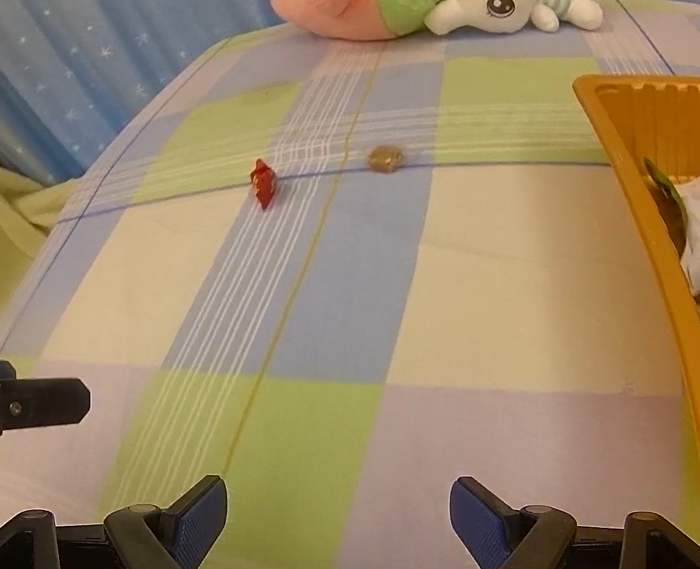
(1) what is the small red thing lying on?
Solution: the small red thing is lying on the checkered cloth.
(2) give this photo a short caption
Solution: robot gripper over a checkered bedsheet
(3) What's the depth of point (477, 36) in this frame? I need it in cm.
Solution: 47.5
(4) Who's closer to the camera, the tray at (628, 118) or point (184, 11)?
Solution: tray at (628, 118)
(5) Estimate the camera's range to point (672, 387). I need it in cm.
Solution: 19.1
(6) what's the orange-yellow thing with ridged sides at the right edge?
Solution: a plastic tray
